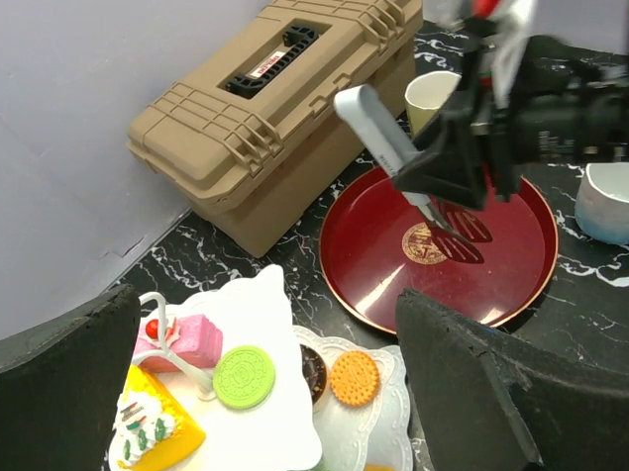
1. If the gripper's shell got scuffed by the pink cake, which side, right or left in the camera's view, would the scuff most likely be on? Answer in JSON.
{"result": "left"}
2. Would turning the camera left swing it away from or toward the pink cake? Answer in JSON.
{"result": "toward"}
